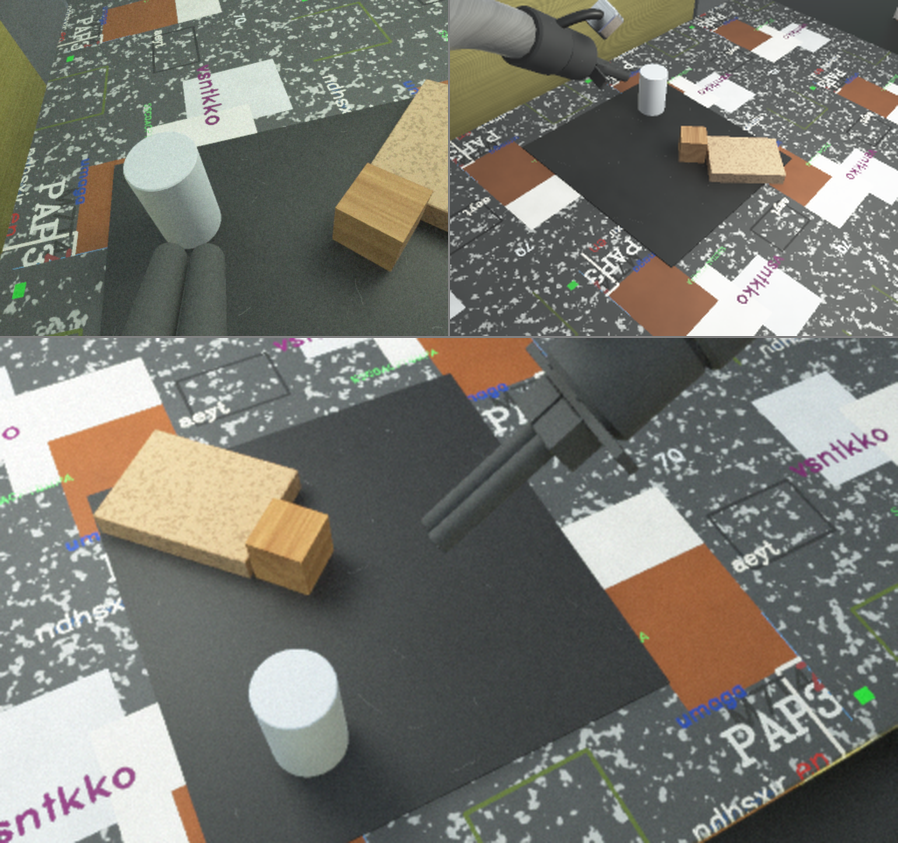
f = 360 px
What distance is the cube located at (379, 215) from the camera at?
The camera is 235 millimetres from the cube located at (379, 215).
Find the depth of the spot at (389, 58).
The depth is 398 millimetres.
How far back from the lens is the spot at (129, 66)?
About 484 millimetres from the camera.
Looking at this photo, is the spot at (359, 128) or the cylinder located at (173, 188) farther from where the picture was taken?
The spot at (359, 128) is farther.
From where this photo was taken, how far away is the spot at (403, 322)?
235 millimetres or so.
